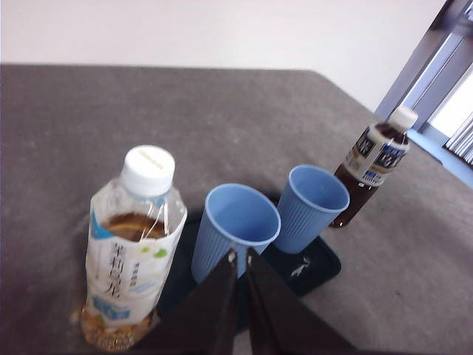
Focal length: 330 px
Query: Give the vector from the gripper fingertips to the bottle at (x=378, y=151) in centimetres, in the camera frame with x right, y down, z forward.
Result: (18.2, -6.6, 32.9)
